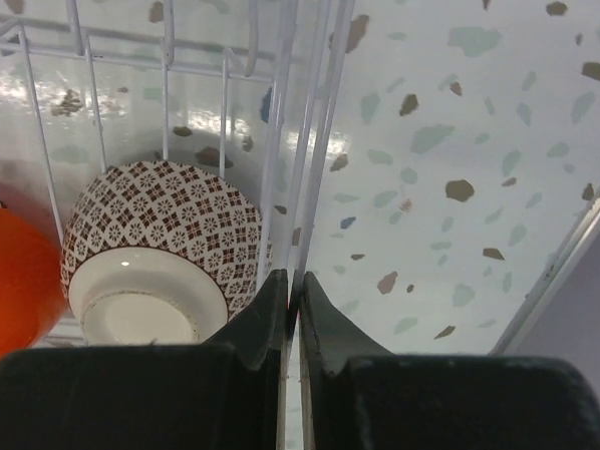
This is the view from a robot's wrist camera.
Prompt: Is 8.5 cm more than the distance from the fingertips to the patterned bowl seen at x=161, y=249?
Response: Yes.

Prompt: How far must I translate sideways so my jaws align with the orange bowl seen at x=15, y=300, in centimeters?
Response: Left by 15.6 cm.

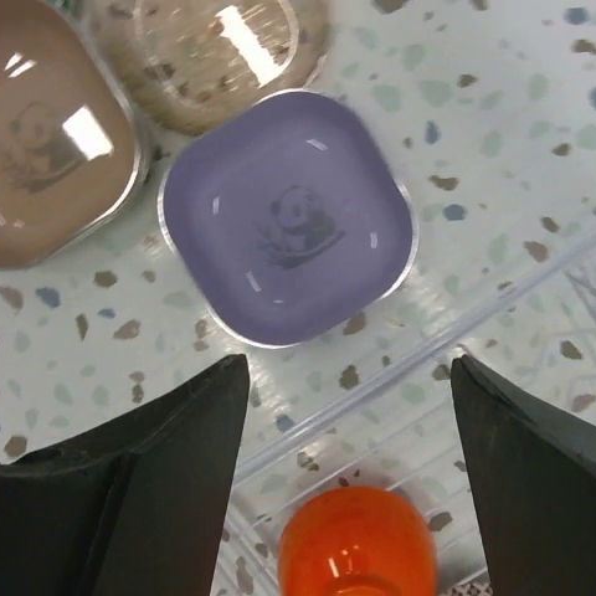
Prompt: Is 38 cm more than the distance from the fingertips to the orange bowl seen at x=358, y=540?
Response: Yes.

